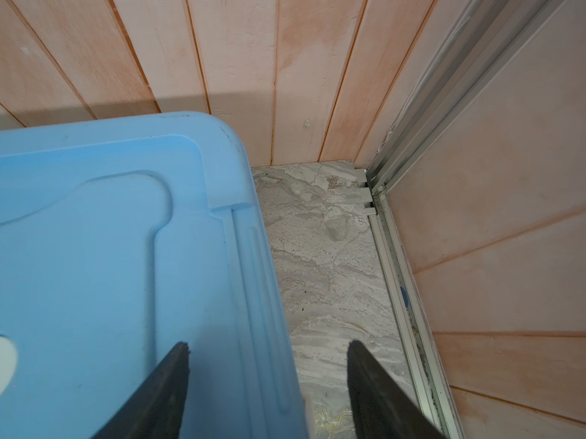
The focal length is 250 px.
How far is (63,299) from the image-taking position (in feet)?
0.344

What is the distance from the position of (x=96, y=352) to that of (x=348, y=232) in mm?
273

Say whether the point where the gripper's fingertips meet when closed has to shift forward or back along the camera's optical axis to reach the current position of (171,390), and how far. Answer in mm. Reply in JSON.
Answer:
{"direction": "back", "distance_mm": 20}

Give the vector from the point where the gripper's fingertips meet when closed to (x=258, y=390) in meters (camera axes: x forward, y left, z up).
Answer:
(0.002, 0.002, -0.014)

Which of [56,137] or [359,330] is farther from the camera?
[359,330]

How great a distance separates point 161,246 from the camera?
4.69 inches

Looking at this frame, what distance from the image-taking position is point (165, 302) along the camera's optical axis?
0.109 meters

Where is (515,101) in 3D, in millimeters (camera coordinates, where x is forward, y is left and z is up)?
(215, -175, 88)

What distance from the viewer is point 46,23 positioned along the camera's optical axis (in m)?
0.157

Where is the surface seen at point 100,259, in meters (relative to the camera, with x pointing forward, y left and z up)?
(0.113, 0.096, -0.019)

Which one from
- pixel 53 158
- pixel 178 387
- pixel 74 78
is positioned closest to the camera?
pixel 178 387

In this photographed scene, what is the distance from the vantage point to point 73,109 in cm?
21.6

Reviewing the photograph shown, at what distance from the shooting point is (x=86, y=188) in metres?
0.125

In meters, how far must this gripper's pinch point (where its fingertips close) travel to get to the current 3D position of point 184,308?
0.042

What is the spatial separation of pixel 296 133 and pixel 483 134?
18.0 cm

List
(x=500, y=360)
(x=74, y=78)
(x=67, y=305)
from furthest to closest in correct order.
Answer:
1. (x=500, y=360)
2. (x=74, y=78)
3. (x=67, y=305)

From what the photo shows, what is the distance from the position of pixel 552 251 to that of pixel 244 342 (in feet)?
0.782

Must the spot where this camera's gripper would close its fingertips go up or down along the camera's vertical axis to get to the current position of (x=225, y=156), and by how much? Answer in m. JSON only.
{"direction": "up", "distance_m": 0.082}

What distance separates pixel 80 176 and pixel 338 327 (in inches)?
10.44

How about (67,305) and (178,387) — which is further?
(67,305)

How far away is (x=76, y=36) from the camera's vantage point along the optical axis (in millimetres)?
169

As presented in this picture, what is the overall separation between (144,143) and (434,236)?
1.054 ft

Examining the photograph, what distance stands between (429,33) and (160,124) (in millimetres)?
235

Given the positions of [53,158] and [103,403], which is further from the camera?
[53,158]

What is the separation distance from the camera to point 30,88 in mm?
192

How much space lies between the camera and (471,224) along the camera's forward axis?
269 mm

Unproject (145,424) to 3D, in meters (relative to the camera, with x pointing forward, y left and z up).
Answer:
(0.059, 0.037, -0.049)
